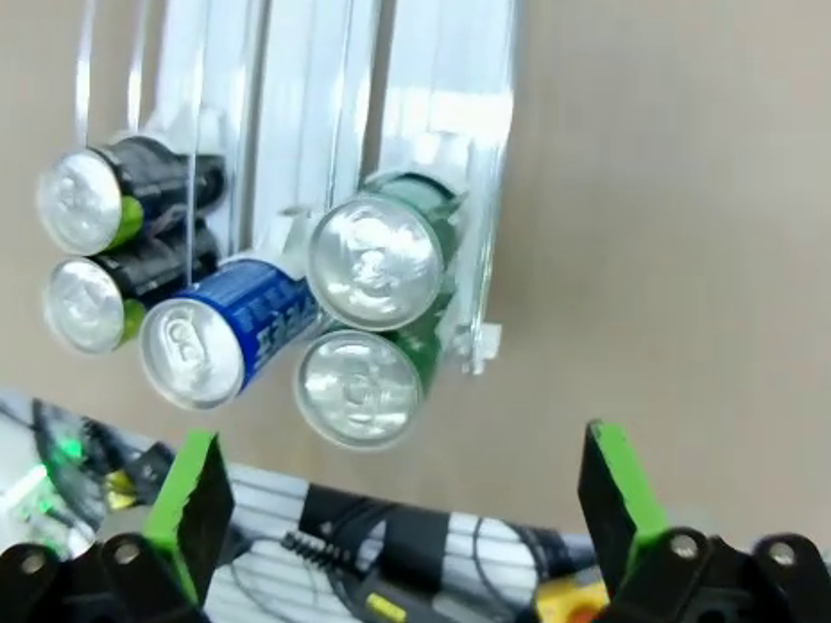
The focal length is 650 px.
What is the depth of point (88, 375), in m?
0.450
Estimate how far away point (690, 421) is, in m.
0.371
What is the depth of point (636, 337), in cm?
36.8
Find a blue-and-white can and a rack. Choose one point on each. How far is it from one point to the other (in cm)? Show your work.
Blue-and-white can: pixel (214, 335), depth ≈ 25.7 cm
Rack: pixel (330, 56), depth ≈ 36.5 cm
Gap across the image ≈ 14.8 cm
Depth gap = 36.5 − 25.7 = 10.8 cm
Distance = √(gap across the image² + depth gap²) = √(14.8² + 10.8²) = 18.3 cm
